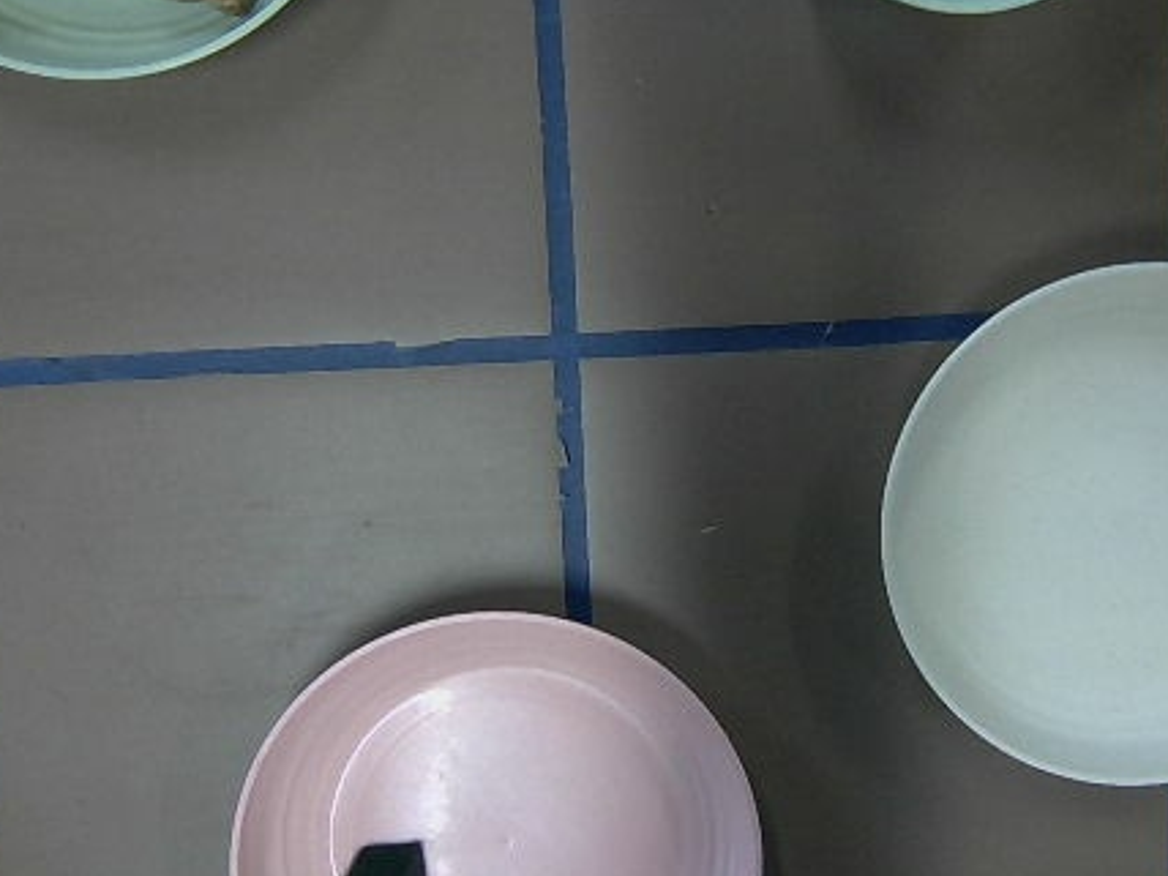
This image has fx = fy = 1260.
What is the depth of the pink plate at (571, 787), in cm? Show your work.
Real size ≈ 20.6 cm
Edge pixels: (233, 837), (760, 837)
Size in pixels = 760 − 233 = 527 px
Distance = focal length × real size ÷ size in pixels = 1260 × 20.6 ÷ 527 = 49.3 cm
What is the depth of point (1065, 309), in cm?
47.8
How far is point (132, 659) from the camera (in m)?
0.50
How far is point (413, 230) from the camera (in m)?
0.48
